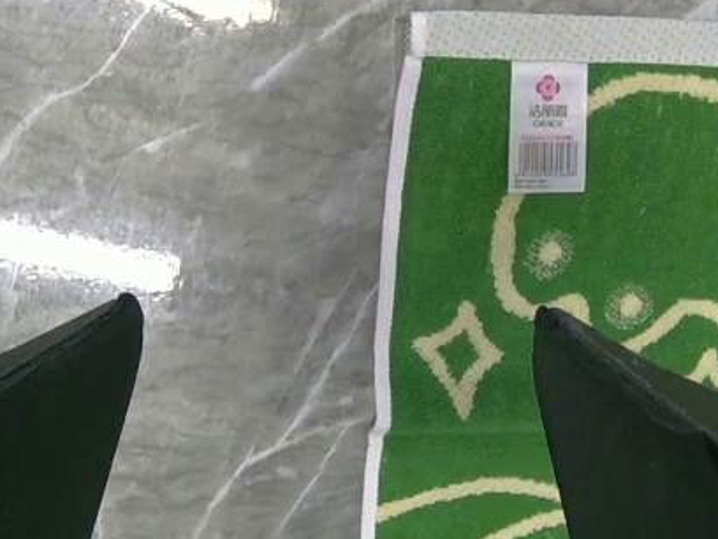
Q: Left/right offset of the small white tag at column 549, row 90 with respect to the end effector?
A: Best guess: 3.0in right.
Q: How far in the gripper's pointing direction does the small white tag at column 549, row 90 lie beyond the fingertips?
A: Something like 5.0in.
